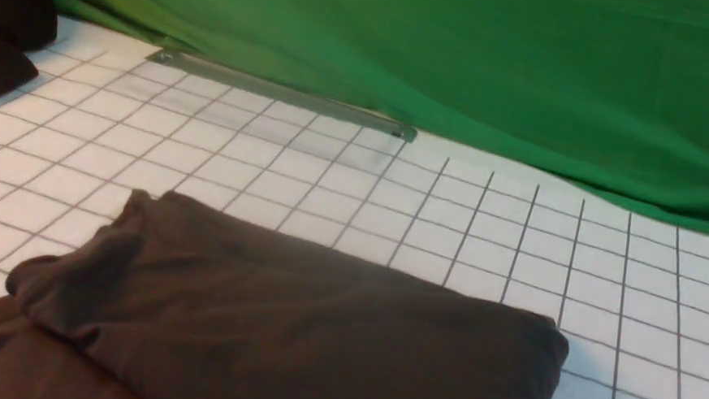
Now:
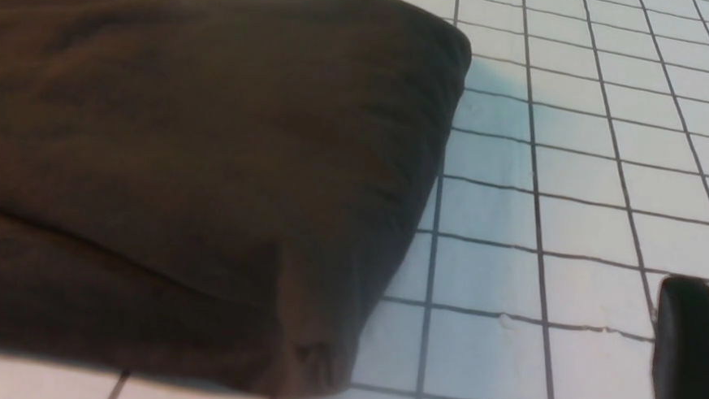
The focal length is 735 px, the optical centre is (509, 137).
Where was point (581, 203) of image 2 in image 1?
out of view
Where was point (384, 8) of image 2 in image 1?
[507, 318]
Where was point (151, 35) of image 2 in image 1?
[346, 334]
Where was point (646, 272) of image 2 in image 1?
out of view
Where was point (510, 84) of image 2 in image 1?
[600, 368]
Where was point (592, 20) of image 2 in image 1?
[681, 302]
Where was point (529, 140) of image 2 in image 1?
out of view
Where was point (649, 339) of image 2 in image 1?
out of view
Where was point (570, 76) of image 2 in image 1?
[652, 363]
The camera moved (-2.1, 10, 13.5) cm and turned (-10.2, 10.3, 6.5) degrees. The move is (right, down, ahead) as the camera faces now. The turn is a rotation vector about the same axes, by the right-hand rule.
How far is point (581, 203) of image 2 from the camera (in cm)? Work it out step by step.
In image 1: out of view, so can't triangulate
Estimated depth ≈ 36.7 cm
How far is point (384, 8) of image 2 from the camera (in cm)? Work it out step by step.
In image 1: (507, 318)
Lens distortion: small
Corrected for the turn = (507, 318) rotated by (10.2, -10.3, -6.5) degrees = (388, 192)
Shift in y = 192 - 8 = 184 px
Pixels from centre = 192 - 137 = 55 px
Depth = (focal length · move down - pixels from centre · move ahead) / shift = (735 · 10 - 55 · 13.5) / 184 = (7350 - 742.5) / 184 = 6607.5 / 184 = 35.9 cm
